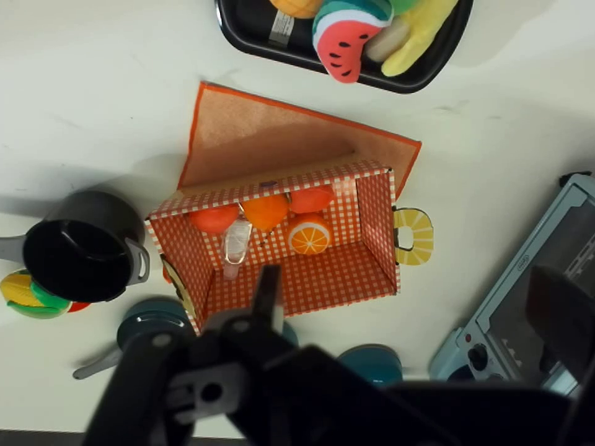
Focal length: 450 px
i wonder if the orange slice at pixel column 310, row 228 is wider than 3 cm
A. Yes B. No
A
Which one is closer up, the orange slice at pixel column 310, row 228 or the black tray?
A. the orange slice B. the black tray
B
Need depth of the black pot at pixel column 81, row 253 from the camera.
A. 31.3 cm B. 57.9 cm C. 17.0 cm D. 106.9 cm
B
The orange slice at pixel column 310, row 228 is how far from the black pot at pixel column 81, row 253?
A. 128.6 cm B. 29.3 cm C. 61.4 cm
B
